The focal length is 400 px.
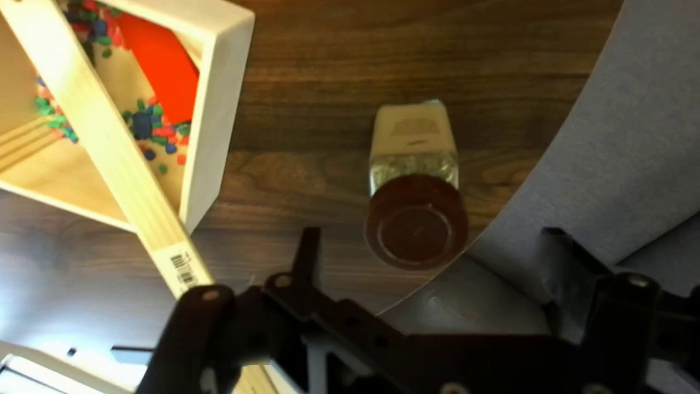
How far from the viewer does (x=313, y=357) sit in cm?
9.6

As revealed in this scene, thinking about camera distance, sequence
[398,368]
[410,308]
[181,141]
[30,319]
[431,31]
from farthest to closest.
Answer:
[410,308]
[30,319]
[181,141]
[431,31]
[398,368]

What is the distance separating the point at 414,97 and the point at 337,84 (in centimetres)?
4.7

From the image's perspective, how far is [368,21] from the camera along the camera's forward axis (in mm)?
225

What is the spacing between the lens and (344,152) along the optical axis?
0.886 feet

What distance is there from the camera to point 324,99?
0.25 m

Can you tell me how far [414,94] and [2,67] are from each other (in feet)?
0.80

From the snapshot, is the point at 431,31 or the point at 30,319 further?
the point at 30,319

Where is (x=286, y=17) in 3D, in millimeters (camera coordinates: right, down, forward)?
(-38, -103, 229)

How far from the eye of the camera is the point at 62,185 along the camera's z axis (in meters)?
0.24

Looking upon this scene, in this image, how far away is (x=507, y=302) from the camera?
1123mm

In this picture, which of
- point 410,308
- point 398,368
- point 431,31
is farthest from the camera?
point 410,308

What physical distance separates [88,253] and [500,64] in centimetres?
35.8

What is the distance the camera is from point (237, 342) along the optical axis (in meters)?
0.11

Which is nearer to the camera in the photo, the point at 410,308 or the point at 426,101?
the point at 426,101

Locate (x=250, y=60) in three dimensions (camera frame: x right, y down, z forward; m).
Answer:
(-0.062, -0.084, 0.243)

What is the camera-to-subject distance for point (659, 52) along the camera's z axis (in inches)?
31.16

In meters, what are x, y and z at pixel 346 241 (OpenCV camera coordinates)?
(-0.005, 0.033, 0.310)

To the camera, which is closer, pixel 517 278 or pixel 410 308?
pixel 410 308

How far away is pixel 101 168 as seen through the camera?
223 mm

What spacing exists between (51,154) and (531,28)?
0.30m

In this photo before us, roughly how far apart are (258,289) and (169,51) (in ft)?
0.51

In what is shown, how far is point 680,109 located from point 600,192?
0.757 ft
